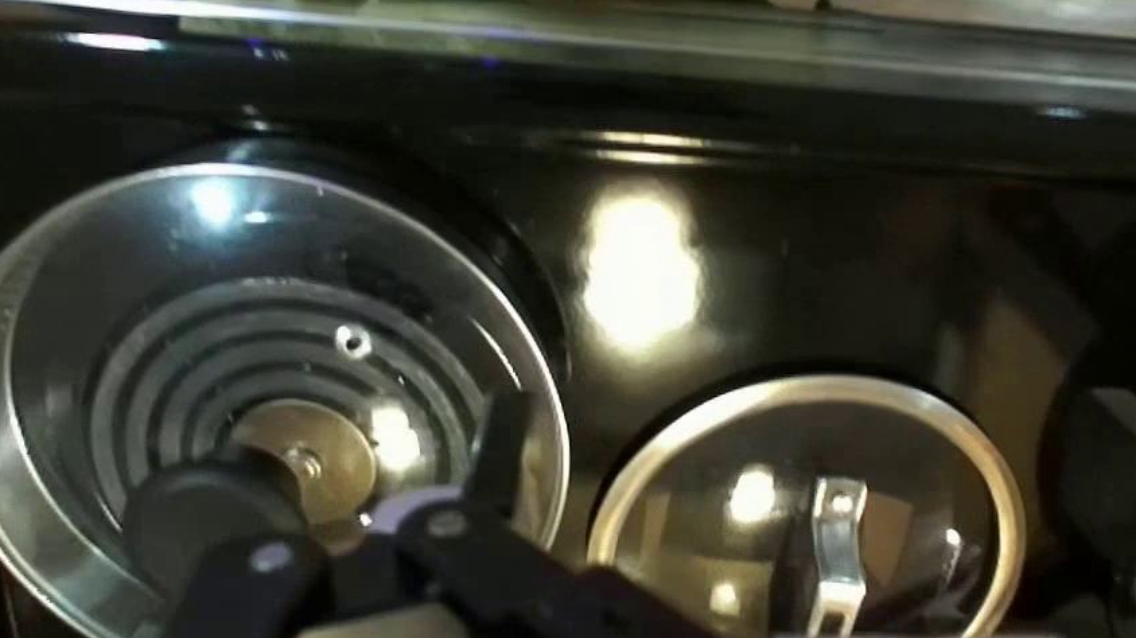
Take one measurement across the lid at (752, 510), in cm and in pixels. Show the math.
Physical span ≈ 16.6 cm
Opposite edges: (596, 516), (1019, 501)
Span in the image = √((1019 - 596)² + (516 - 501)²) = 423 px
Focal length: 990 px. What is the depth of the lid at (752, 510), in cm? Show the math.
Depth = focal length × physical span / span in the image = 990 × 16.6 / 423 = 38.9 cm
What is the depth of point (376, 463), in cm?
36.5
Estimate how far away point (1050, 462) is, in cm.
40.0
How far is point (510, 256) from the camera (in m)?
0.338
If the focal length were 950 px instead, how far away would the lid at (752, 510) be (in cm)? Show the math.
Depth = focal length × physical span / span in the image = 950 × 16.6 / 423 = 37.3 cm
